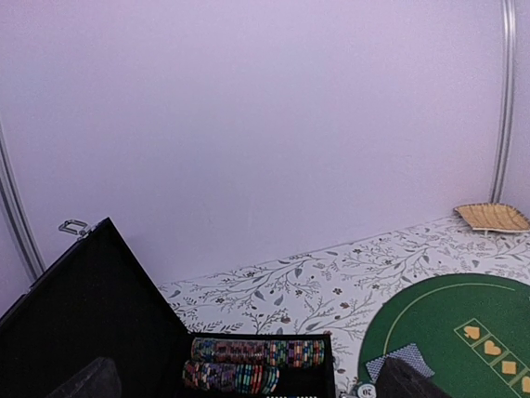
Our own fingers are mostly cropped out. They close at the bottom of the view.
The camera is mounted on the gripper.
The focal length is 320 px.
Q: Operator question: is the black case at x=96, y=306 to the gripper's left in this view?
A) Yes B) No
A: A
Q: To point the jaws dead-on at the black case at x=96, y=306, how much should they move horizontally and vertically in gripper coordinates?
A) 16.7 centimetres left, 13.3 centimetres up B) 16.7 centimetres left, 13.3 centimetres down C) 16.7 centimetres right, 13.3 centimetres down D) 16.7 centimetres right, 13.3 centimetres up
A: B
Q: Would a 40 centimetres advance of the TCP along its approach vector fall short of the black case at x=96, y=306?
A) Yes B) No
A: B
